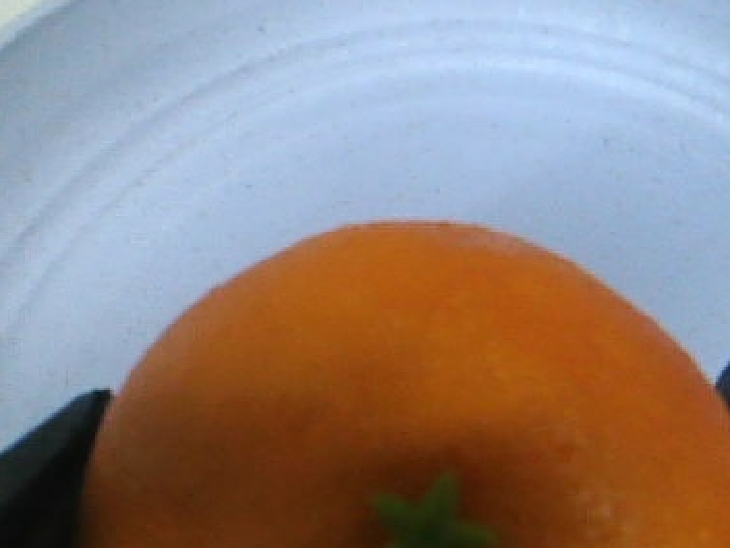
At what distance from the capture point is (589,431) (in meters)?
0.080

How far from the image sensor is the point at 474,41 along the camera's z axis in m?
0.187

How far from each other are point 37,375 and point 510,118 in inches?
3.87

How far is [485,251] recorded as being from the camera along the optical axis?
94mm

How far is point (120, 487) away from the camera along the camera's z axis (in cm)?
8.9

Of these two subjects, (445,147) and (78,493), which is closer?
(78,493)

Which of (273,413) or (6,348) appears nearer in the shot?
(273,413)

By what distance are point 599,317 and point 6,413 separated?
0.355 feet

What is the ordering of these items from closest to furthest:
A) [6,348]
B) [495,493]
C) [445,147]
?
1. [495,493]
2. [6,348]
3. [445,147]

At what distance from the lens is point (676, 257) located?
177mm

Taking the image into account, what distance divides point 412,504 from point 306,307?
2.1cm

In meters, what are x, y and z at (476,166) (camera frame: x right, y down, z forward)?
(0.022, -0.021, 0.183)

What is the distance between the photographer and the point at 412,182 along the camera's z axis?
0.181 meters

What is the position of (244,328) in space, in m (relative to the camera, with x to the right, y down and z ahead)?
(-0.011, 0.005, 0.089)

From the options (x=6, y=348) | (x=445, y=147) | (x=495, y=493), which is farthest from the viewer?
(x=445, y=147)

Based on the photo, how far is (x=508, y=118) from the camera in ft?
0.610

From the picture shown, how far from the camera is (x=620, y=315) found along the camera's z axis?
0.302ft

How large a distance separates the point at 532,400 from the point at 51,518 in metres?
0.046

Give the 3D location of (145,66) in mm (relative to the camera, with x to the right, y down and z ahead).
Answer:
(-39, -37, 175)

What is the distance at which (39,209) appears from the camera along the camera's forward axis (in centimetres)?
16.8

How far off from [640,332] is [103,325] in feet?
0.342

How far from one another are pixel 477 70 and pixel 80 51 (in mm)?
74
